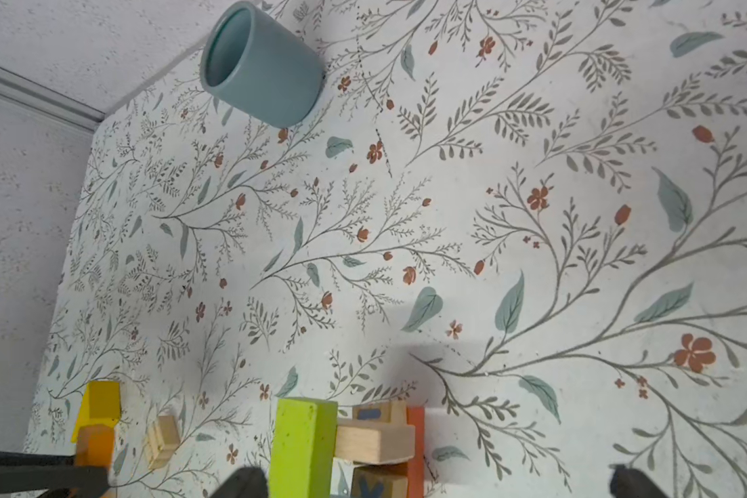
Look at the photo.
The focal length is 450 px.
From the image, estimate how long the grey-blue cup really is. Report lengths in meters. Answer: 0.104 metres.
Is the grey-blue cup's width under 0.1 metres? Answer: Yes.
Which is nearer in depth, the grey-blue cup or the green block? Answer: The green block.
